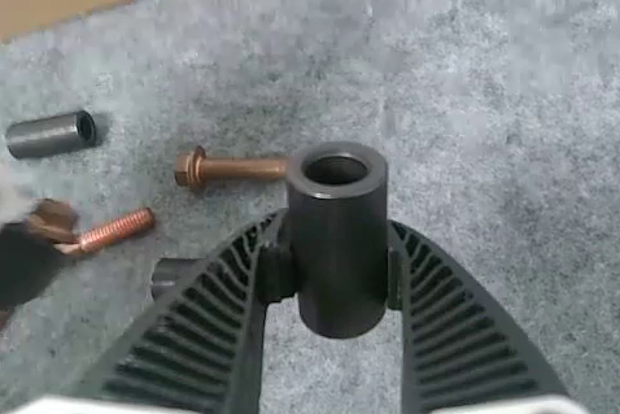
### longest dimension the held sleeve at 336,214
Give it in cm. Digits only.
4.2

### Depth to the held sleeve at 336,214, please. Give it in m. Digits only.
0.108

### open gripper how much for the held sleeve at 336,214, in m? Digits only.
0.019

